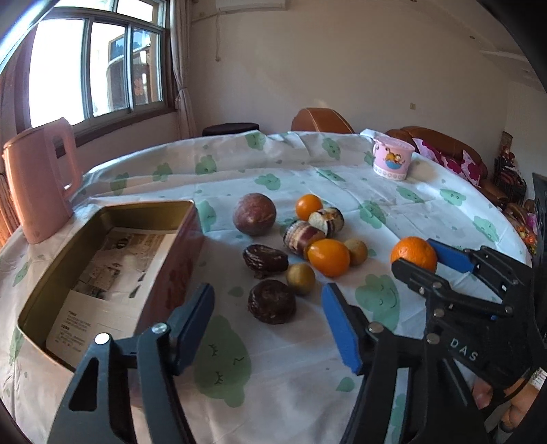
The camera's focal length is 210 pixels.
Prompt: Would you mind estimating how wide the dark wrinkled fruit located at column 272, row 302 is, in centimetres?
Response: 3.6 cm.

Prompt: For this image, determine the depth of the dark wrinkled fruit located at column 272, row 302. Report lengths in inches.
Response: 5.6 in.

